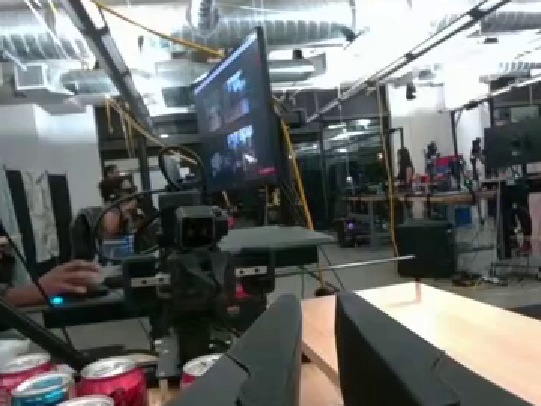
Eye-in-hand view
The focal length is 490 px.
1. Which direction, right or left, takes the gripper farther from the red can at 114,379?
right
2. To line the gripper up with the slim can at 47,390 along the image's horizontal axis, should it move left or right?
left
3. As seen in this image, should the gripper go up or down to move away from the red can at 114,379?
up
